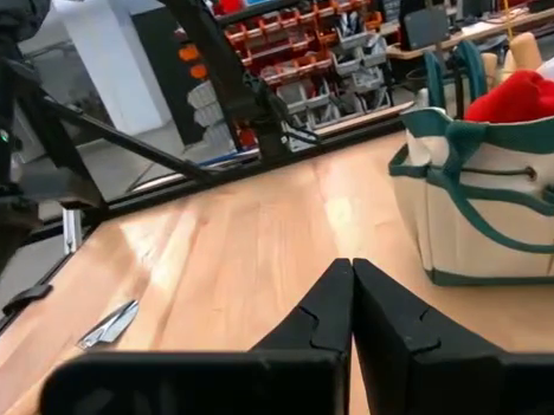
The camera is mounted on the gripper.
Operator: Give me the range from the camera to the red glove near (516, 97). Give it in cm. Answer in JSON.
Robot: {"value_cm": 21.5}
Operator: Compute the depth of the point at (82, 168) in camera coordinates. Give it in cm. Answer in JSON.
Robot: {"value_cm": 74.0}
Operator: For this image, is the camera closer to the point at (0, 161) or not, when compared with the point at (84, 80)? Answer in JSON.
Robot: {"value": true}
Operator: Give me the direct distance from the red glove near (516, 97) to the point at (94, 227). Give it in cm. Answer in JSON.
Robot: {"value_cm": 73.6}
